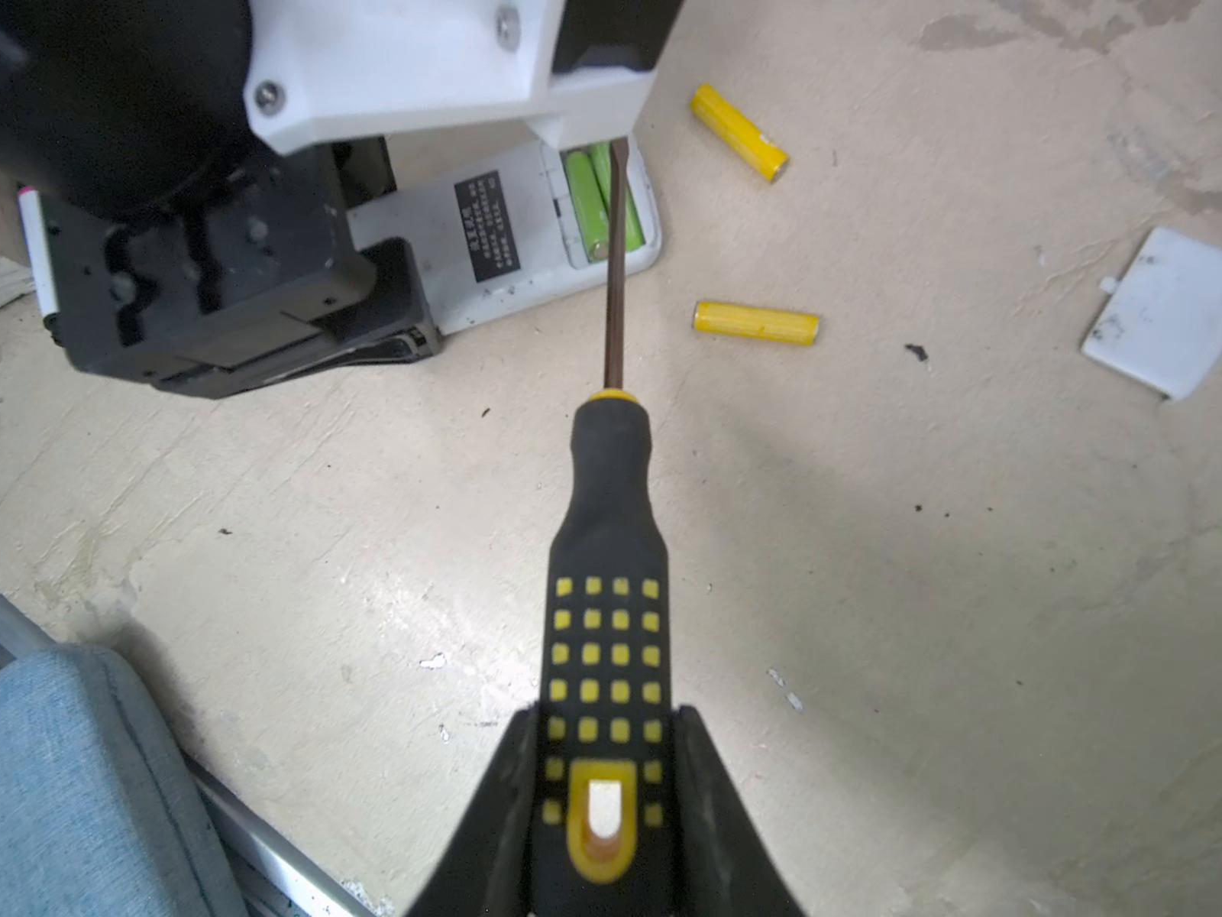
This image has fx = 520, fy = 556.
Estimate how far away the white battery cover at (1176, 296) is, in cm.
16.7
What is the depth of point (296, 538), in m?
0.206
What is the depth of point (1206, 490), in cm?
16.8
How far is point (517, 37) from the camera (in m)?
0.105
